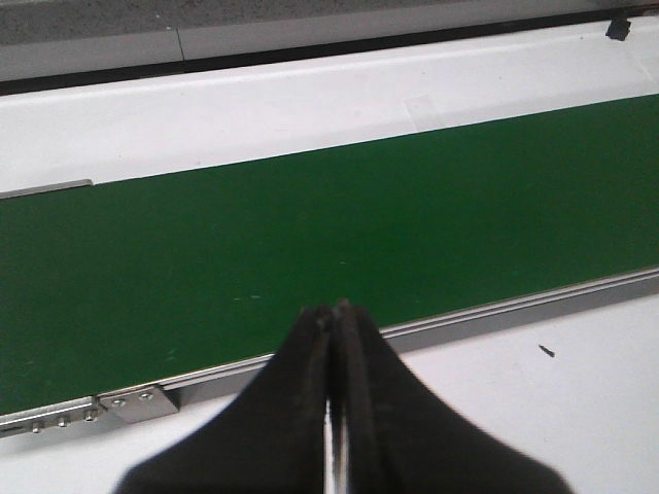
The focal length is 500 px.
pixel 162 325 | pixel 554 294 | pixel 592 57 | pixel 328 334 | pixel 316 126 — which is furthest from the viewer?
pixel 592 57

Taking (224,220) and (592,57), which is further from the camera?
(592,57)

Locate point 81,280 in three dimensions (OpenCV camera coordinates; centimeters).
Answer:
(-15.7, 3.6, 32.2)

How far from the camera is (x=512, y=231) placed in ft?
1.180

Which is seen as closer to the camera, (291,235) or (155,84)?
(291,235)

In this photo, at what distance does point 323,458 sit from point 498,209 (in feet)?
1.035

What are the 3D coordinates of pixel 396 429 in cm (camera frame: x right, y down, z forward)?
(0.9, 2.8, 7.0)

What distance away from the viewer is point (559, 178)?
38.6cm

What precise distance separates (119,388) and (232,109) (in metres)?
0.289

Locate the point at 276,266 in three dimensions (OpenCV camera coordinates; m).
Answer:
(-0.036, 0.028, 0.335)

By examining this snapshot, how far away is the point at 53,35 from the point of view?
1.454 ft

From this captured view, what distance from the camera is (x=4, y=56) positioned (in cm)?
45.4

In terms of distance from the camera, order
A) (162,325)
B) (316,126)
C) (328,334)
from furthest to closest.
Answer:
(316,126), (162,325), (328,334)

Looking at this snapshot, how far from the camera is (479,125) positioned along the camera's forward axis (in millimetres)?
409

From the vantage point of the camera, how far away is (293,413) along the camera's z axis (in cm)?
7.5

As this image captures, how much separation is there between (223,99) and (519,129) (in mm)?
276

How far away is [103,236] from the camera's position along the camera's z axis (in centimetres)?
33.9

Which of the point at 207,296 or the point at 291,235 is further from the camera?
the point at 291,235

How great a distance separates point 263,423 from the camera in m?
0.072

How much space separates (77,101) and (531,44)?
1.575 feet

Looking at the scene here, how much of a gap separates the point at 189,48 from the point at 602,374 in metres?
0.460

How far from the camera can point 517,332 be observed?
0.394m

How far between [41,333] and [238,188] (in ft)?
0.499
